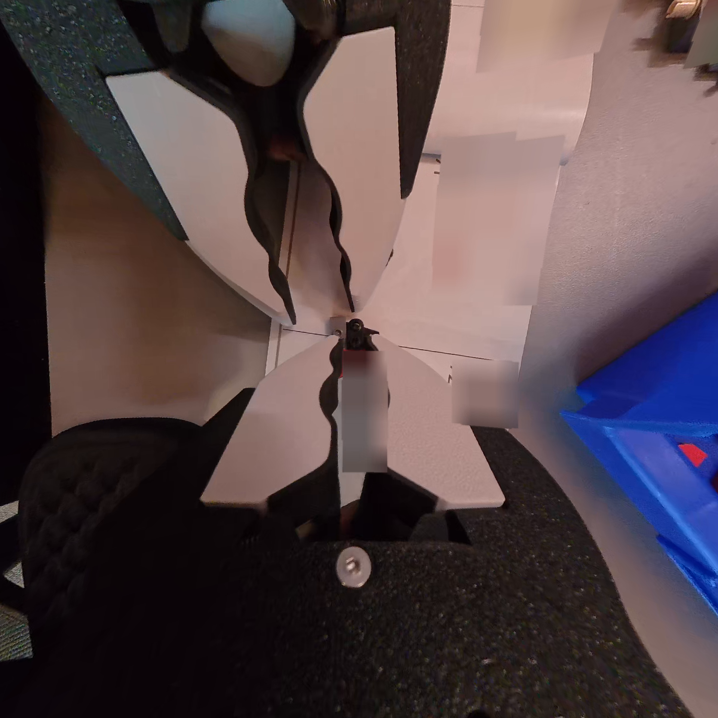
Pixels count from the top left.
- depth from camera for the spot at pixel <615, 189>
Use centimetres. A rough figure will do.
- 14 cm
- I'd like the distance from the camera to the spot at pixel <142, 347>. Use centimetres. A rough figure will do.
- 17 cm
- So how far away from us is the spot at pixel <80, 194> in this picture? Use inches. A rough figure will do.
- 7 in
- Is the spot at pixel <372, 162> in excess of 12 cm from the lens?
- no
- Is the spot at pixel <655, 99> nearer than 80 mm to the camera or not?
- no
